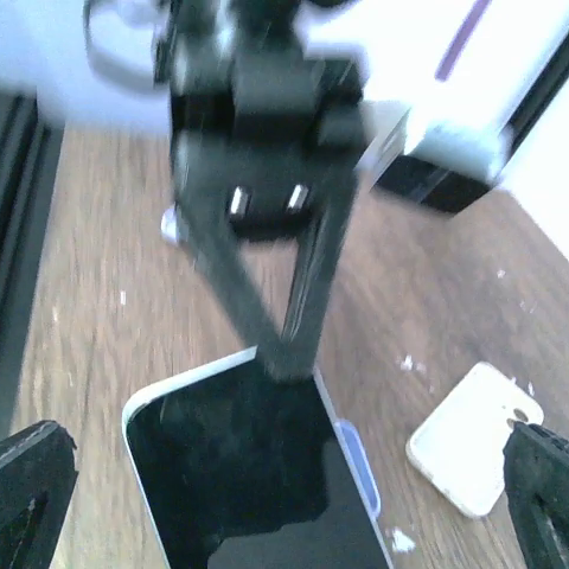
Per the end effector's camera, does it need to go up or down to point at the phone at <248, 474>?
To point right at the phone at <248, 474>, the image-frame shift for the gripper is down.
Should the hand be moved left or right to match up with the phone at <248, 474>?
The lateral correction needed for the phone at <248, 474> is to the left.
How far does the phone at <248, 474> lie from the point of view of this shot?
The depth at the phone at <248, 474> is 15.9 centimeters.
